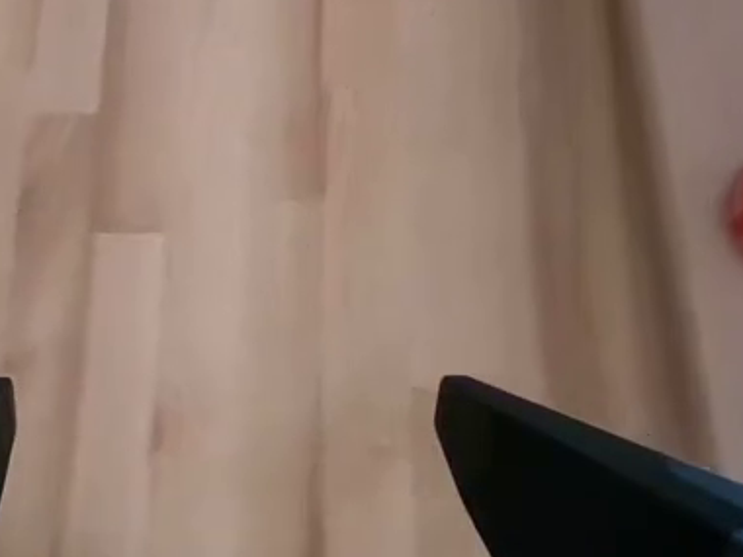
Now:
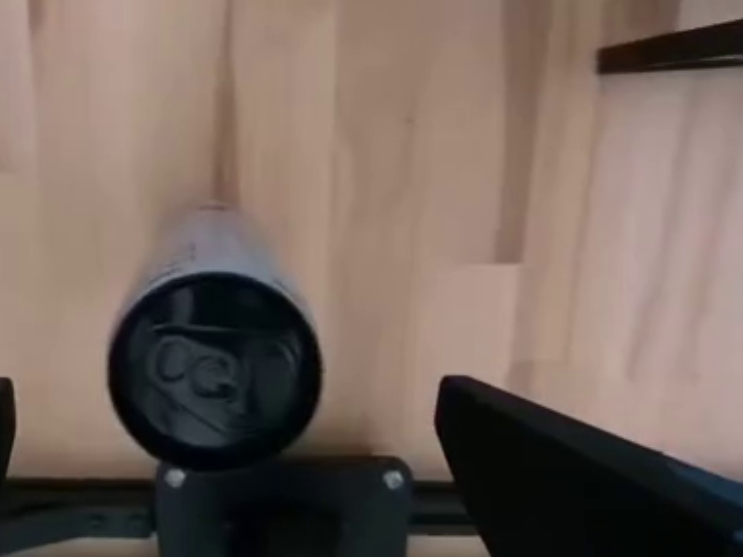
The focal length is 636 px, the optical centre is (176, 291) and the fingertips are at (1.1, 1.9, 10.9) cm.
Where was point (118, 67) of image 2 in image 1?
[221, 493]
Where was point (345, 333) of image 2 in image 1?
out of view
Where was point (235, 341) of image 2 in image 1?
out of view
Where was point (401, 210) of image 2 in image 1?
out of view
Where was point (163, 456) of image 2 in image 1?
out of view
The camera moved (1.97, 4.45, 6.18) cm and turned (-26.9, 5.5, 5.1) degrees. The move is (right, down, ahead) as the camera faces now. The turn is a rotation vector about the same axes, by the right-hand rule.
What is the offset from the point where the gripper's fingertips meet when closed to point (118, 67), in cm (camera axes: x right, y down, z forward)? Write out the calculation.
Same point in image 1: (221, 493)
Lens distortion: small
Corrected for the turn = (221, 493) rotated by (26.9, -5.5, -5.1) degrees = (162, 185)
Shift in y = 185 - 67 = 118 px
Pixels from centre = 185 - 291 = -106 px
Depth = (focal length * move down - pixels from centre * move ahead) / shift = (636 * 4.45 - (-106) * 6.18) / 118 = (2830.2 - (-655.08)) / 118 = 3485.28 / 118 = 29.5 cm
Right of the camera = (x - centre x) * depth / focal length = (118 - 176) * 29.5 / 636 = -2.7 cm
Down from the camera = (y - centre y) * depth / focal length = (67 - 291) * 29.5 / 636 = -10.4 cm
From the fingertips = (right, down, depth) - fingertips = (-2.7, -10.4, 29.5) - (1.1, 1.9, 10.9) = (-3.8, -12.3, 18.6) cm
Between the fingers? no
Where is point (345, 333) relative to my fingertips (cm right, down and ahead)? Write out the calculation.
Same point in image 1: out of view, so can't triangulate
Depth by eye: about 31.8 cm
Right of the camera = (x - centre x) * depth / focal length = (345 - 176) * 31.8 / 636 = 8.4 cm
Down from the camera = (y - centre y) * depth / focal length = (333 - 291) * 31.8 / 636 = 2.1 cm
From the fingertips = (right, down, depth) - fingertips = (8.4, 2.1, 31.8) - (1.1, 1.9, 10.9) = (7.3, 0.2, 20.9) cm
Between the fingers? no
